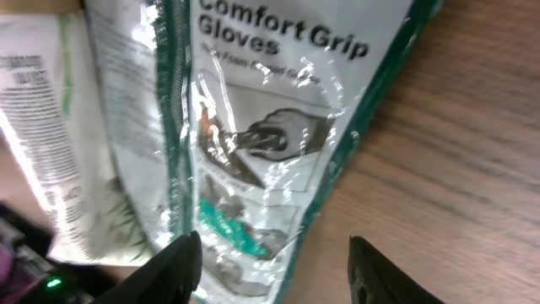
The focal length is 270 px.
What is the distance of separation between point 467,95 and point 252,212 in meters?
0.088

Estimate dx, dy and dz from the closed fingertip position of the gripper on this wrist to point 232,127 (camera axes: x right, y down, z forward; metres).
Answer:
(-0.013, -0.043, 0.006)

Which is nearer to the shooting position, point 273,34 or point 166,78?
point 273,34

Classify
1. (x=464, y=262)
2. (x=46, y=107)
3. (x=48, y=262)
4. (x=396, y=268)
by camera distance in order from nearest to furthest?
(x=396, y=268), (x=464, y=262), (x=46, y=107), (x=48, y=262)

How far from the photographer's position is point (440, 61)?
78 mm

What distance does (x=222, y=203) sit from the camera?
0.410 ft

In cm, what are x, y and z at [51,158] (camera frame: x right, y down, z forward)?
(-11.6, 0.4, 14.6)

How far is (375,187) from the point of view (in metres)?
0.109

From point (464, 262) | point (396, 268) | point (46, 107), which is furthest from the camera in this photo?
point (46, 107)

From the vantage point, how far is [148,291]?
0.205 ft

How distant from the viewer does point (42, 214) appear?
378mm

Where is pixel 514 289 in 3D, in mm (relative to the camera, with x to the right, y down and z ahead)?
(92, 51, 101)

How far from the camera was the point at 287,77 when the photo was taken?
8.5 centimetres

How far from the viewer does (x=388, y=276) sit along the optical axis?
0.065 m

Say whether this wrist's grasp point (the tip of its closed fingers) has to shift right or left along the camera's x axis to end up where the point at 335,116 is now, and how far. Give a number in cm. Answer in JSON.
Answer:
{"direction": "right", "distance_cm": 2.2}

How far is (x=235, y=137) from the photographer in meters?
0.102

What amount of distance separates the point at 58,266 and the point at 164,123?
0.390m

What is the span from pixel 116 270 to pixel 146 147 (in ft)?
0.937

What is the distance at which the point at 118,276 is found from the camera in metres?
0.354

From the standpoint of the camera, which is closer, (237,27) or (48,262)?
(237,27)

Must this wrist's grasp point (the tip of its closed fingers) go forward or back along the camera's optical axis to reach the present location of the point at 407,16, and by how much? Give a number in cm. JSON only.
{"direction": "back", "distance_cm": 2.2}

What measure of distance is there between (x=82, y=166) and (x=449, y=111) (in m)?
0.185

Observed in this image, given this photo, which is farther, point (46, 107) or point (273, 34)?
point (46, 107)

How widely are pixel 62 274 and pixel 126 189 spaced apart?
0.966 feet

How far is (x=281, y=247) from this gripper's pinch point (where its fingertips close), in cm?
3.8

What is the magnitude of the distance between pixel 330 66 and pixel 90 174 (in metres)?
0.161

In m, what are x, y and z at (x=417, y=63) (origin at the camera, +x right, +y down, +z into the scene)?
(0.045, -0.026, 0.082)
